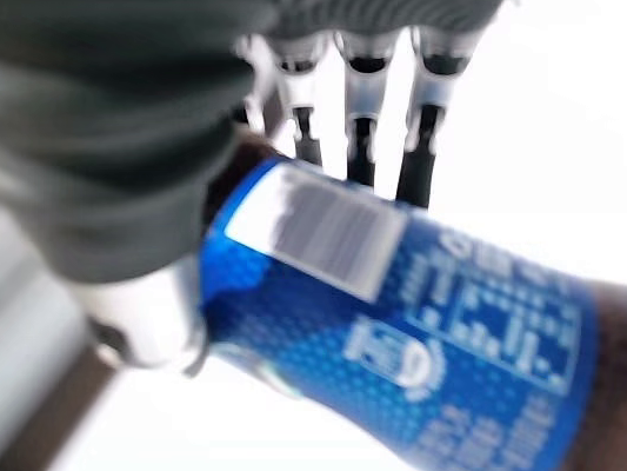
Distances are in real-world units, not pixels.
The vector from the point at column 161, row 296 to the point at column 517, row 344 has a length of 7 centimetres.
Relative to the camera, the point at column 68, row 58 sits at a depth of 4 centimetres.
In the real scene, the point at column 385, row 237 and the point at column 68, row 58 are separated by 7 centimetres, point to point.
